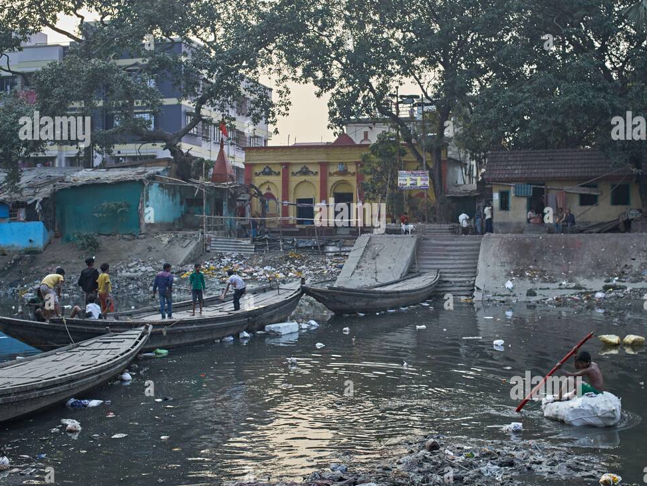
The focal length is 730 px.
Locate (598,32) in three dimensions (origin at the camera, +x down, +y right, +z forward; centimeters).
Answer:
(-780, 1020, 2660)

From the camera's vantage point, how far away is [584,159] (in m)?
27.9

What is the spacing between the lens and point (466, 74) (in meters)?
29.0

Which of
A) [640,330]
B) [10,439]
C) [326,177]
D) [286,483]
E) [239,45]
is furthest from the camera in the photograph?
[326,177]

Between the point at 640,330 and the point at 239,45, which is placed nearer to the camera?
the point at 640,330

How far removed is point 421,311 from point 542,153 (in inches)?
441

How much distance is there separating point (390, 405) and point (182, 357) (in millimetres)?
5309

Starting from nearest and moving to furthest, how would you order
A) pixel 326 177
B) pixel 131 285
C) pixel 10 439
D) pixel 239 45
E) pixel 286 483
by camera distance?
pixel 286 483 → pixel 10 439 → pixel 131 285 → pixel 239 45 → pixel 326 177

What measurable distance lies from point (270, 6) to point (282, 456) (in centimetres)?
2690

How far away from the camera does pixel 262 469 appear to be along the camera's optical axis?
769 cm

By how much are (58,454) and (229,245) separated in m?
21.8

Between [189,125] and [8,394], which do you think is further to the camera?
[189,125]

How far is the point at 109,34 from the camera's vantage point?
1255 inches

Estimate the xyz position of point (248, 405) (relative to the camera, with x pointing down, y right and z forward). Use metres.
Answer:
(2.36, -1.09, 10.56)

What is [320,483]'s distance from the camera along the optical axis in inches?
275

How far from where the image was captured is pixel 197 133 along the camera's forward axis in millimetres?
40471

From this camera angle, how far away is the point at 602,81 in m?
25.6

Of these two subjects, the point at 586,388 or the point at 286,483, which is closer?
the point at 286,483

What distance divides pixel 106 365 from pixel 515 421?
5954 mm

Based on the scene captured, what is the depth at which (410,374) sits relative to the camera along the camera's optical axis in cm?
1264

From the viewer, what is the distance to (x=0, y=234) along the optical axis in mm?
31047

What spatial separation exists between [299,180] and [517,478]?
31.0 meters

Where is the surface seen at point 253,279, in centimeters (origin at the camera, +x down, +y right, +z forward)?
(126, -245, 2540)
